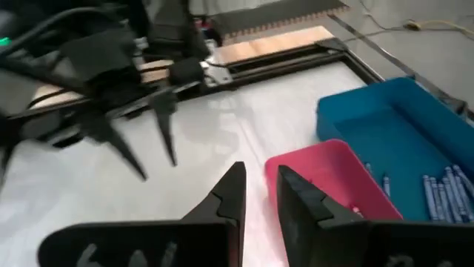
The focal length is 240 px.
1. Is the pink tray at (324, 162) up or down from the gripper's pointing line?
Down
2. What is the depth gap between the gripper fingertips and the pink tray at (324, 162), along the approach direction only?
26.5 centimetres
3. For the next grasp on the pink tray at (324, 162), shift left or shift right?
Right
